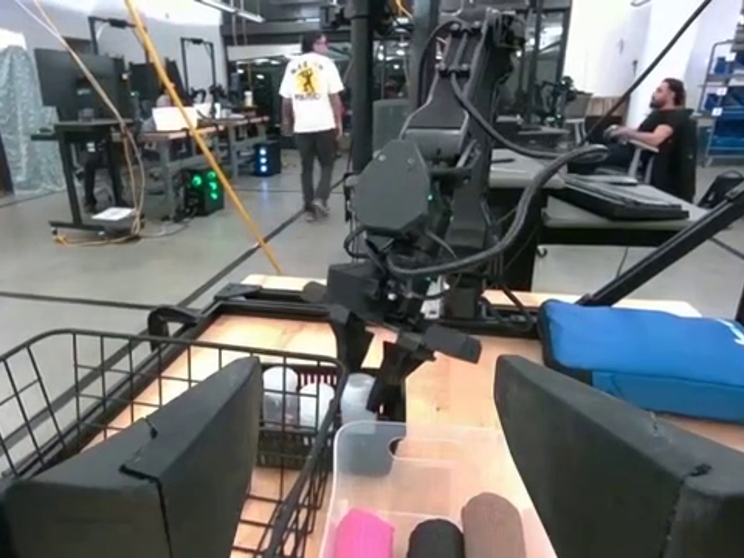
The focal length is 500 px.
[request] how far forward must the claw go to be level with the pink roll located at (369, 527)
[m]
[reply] 0.160m or so.
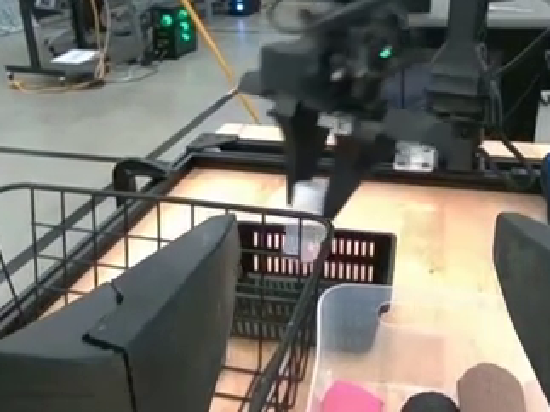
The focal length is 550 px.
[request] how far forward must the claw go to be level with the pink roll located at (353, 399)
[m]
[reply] 0.162m or so.
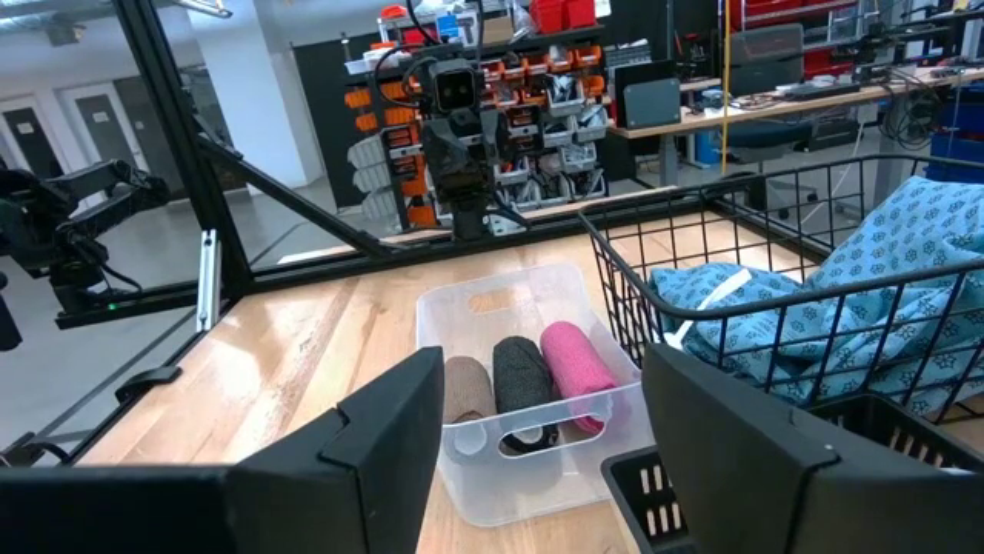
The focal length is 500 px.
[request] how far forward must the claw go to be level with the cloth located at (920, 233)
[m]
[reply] 0.215m or so.
